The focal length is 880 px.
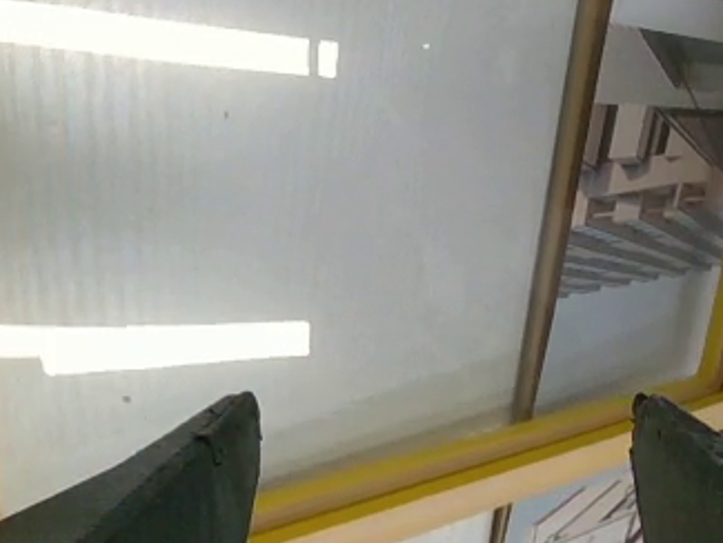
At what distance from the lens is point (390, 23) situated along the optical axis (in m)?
0.256

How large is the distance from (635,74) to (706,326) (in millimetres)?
152

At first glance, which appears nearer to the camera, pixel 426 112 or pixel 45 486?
pixel 45 486

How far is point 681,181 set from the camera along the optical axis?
14.35 inches

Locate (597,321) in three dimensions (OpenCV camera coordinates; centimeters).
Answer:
(9.9, 2.1, 35.8)

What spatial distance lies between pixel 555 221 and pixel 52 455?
18.8 centimetres

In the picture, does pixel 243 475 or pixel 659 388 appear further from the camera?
pixel 659 388

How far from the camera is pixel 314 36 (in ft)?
0.794

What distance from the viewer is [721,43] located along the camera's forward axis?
13.76 inches

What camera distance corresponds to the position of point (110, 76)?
0.698 ft

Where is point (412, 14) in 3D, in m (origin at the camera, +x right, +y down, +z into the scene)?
(0.016, -0.075, 0.260)

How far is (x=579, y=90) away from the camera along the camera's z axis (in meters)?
0.308

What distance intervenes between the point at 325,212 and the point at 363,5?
5.9 centimetres

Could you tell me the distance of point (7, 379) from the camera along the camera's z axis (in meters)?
0.220

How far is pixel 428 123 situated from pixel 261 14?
67 millimetres

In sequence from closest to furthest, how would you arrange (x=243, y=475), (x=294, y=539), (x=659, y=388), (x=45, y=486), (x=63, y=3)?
(x=243, y=475) < (x=63, y=3) < (x=45, y=486) < (x=294, y=539) < (x=659, y=388)

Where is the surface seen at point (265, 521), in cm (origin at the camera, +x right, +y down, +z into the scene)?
(-2.9, 7.8, 27.1)

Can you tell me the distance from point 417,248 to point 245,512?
6.24 inches

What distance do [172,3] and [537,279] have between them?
17.0 cm

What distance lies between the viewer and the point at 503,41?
28.4cm

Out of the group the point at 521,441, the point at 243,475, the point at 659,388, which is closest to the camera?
the point at 243,475

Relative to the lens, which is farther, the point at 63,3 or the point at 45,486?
the point at 45,486

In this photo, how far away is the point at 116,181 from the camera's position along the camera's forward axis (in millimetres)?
221
